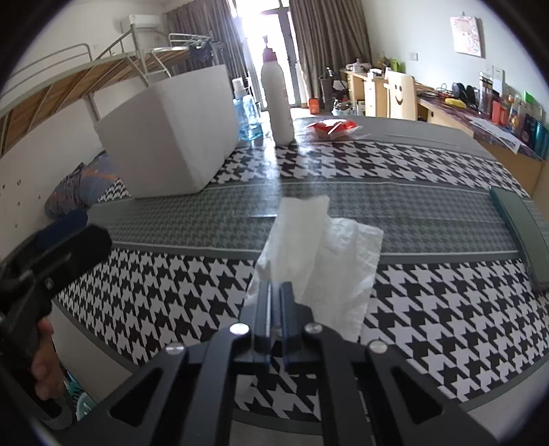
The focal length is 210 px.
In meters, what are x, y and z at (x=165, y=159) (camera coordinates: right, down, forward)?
(-0.142, -0.096, 0.235)

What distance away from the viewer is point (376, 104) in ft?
4.351

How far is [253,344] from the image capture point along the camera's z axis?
0.238 feet

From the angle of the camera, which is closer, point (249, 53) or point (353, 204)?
point (353, 204)

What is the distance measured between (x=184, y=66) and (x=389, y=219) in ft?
14.398

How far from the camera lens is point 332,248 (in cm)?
15.7

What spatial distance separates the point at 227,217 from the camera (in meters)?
0.224

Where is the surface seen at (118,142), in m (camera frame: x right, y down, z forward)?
(-0.229, -0.133, 0.223)

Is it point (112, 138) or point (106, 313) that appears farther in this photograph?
point (112, 138)

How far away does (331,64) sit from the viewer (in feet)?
8.265

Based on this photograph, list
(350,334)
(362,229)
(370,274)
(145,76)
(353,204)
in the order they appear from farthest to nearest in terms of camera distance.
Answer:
1. (145,76)
2. (353,204)
3. (362,229)
4. (370,274)
5. (350,334)

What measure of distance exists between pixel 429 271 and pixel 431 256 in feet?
0.054

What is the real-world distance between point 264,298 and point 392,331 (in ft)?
0.296

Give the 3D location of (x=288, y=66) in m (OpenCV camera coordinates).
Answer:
(0.232, -2.904, 2.788)

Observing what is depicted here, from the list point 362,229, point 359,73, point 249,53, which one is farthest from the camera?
point 249,53

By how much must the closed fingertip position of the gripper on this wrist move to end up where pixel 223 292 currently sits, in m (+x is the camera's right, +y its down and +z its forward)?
(-0.042, 0.010, 0.030)

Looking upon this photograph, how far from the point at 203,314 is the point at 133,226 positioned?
0.653 ft

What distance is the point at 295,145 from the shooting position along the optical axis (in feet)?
1.070

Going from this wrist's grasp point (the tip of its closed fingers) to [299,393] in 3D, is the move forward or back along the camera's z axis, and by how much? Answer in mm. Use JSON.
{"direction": "back", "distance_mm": 31}

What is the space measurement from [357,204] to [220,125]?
241 mm

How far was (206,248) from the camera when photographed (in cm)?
19.6

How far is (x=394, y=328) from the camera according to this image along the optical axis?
0.372 ft

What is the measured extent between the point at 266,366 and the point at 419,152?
1.175 ft

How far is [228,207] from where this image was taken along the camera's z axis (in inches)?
9.35

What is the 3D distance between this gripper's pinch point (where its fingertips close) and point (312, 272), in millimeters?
33

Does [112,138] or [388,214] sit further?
[112,138]

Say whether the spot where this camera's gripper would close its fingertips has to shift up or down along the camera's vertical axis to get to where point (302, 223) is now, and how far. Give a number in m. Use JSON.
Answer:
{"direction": "up", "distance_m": 0.045}
